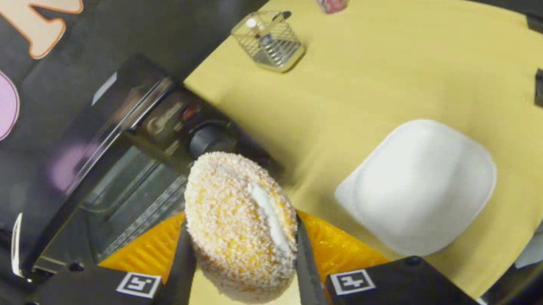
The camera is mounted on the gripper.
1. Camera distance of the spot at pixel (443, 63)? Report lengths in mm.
~268 mm
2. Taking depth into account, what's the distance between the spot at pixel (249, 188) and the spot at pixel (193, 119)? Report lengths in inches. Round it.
~3 in
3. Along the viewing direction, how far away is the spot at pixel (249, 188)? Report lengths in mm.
~119 mm
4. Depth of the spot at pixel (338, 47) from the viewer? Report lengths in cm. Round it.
~37 cm
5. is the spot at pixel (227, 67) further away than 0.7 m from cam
no
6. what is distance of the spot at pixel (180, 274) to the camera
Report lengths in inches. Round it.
~3 in
